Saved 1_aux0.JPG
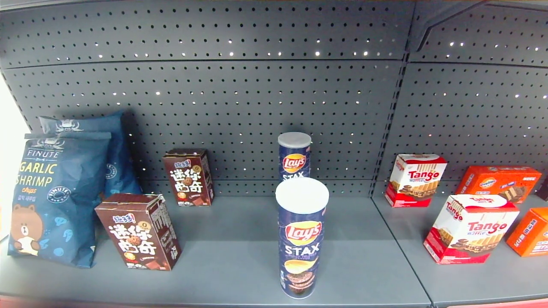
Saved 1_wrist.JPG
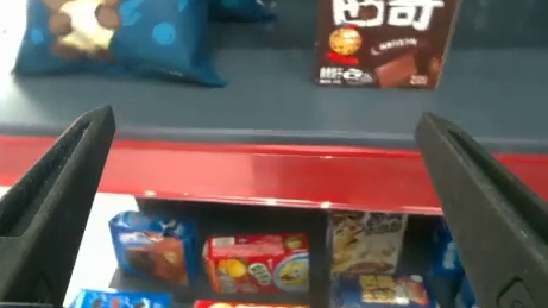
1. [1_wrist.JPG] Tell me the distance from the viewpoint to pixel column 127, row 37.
Looks like 28.9 cm.
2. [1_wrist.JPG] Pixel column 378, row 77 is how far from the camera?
About 30.4 cm from the camera.
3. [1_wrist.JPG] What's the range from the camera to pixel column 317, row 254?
Approximately 65.9 cm.
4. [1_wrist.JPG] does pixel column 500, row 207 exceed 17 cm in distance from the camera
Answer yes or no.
No
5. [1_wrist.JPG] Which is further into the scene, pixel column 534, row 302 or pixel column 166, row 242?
Pixel column 166, row 242 is farther.
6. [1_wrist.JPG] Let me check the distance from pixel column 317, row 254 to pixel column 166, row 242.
Estimated: 25.0 cm.
